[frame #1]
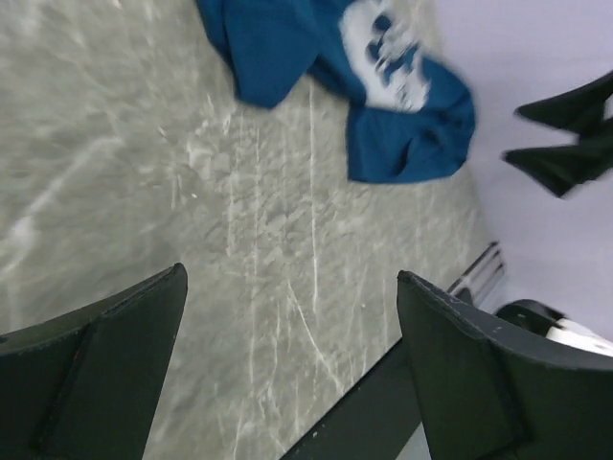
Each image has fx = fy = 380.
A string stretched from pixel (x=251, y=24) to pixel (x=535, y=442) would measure 0.339 m.
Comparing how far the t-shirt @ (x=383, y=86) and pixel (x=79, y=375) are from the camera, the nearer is pixel (x=79, y=375).
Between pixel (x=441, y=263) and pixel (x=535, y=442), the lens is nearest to pixel (x=535, y=442).
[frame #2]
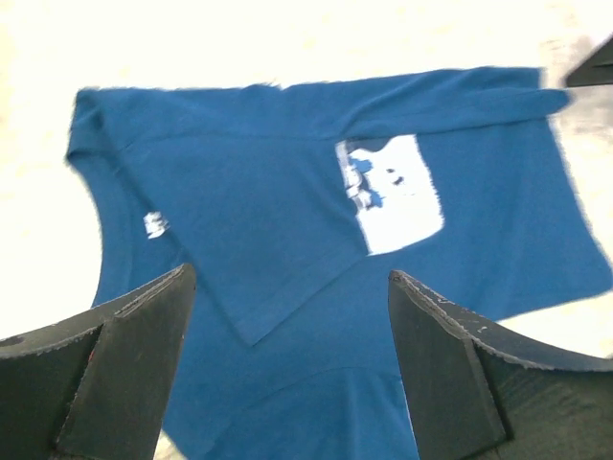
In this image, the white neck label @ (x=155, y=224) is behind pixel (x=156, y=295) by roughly 0.219 m.
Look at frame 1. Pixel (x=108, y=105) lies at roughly 0.273 m from the camera.
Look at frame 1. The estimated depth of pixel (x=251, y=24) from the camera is 0.314 m.
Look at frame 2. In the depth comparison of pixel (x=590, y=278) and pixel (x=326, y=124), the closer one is pixel (x=326, y=124).
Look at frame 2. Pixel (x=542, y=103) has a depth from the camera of 0.517 m.
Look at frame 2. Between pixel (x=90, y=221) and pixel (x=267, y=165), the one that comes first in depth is pixel (x=90, y=221).
